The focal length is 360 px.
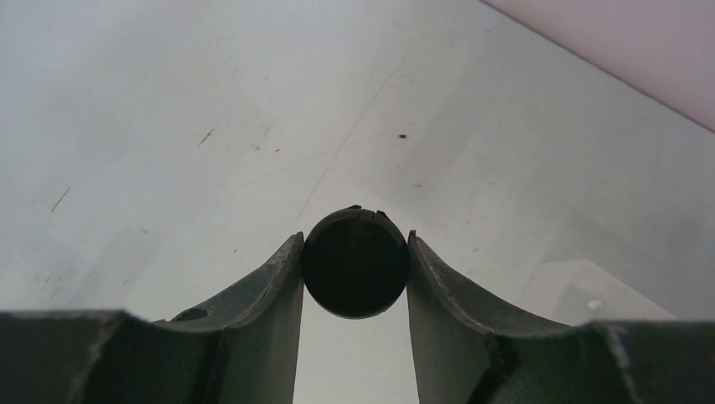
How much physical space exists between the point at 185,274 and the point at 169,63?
20.4 cm

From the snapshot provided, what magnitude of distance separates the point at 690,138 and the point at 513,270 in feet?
0.71

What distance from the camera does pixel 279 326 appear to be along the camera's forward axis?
0.300 ft

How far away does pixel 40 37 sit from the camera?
354 millimetres

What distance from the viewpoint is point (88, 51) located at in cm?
35.2

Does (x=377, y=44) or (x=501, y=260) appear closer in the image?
(x=501, y=260)

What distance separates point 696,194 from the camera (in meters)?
0.33

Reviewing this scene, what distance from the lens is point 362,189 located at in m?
0.33

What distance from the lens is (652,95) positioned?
0.35 meters

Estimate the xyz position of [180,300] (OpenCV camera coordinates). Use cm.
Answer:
(-15.4, 8.5, 30.9)

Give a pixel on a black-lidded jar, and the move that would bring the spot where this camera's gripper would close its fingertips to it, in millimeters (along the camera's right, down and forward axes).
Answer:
(355, 262), offset (0, 5, -17)

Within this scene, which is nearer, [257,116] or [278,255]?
[278,255]

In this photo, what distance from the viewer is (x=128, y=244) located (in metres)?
0.32

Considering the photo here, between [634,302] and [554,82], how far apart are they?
0.698ft

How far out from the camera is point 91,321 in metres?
0.03

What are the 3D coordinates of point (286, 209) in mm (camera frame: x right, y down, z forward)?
(-66, 6, 325)

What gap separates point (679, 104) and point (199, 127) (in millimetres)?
455

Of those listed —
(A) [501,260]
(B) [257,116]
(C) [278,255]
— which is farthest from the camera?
(B) [257,116]
